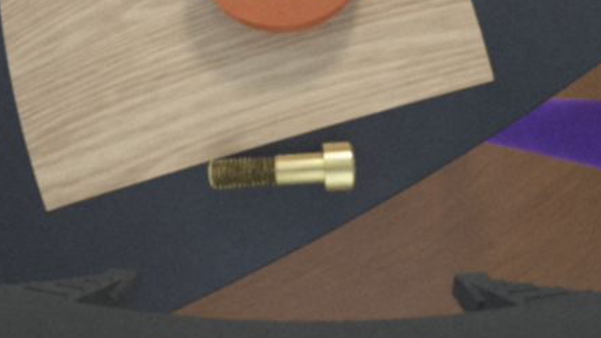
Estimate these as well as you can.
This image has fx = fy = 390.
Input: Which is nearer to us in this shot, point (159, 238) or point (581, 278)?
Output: Comparing point (159, 238) and point (581, 278), the smaller distance from the camera belongs to point (159, 238).
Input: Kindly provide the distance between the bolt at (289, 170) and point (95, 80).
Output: A straight line from the bolt at (289, 170) to point (95, 80) would be 163 mm long.
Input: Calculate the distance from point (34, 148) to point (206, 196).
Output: The segment joining point (34, 148) and point (206, 196) has a length of 155 mm.
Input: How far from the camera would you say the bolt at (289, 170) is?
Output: The camera is separated from the bolt at (289, 170) by 242 mm.
